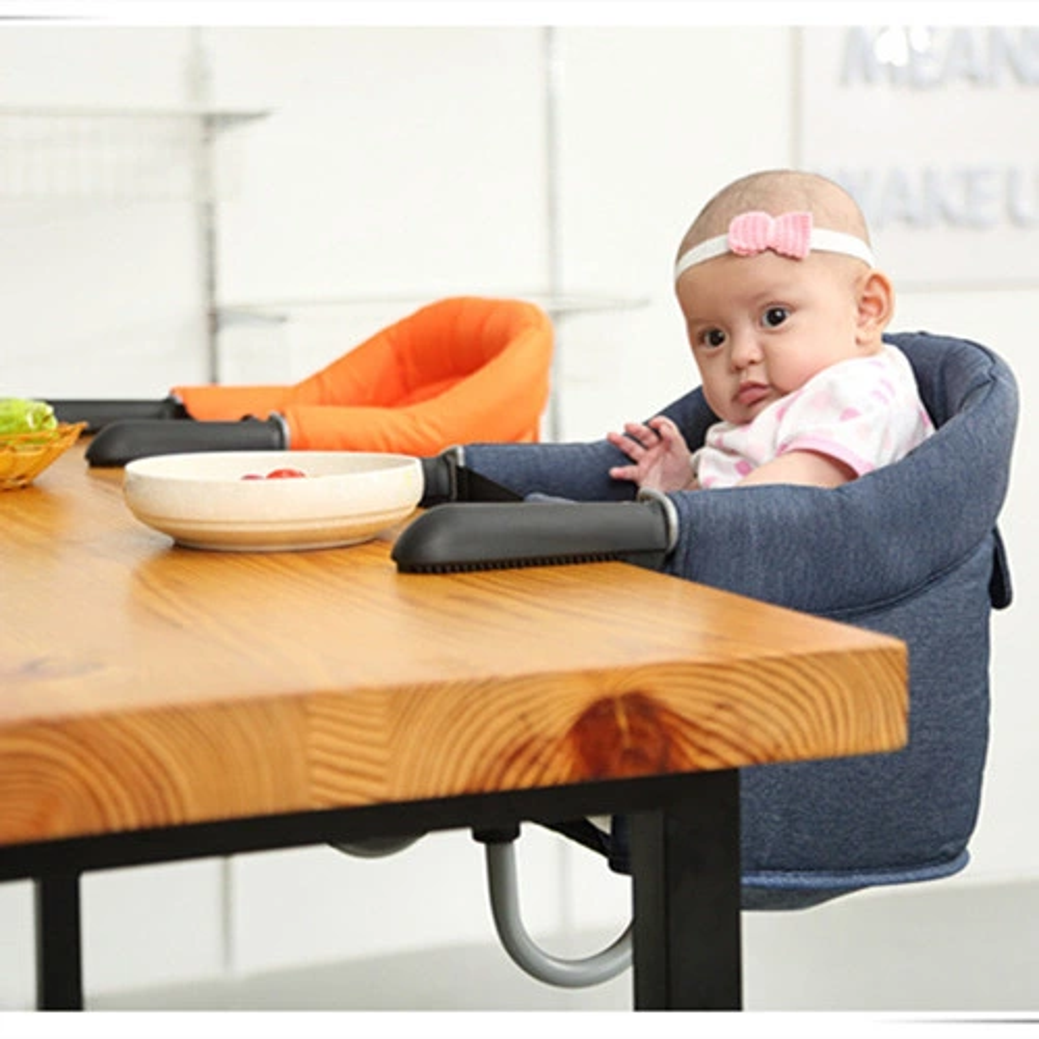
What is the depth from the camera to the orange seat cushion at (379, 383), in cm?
300.7
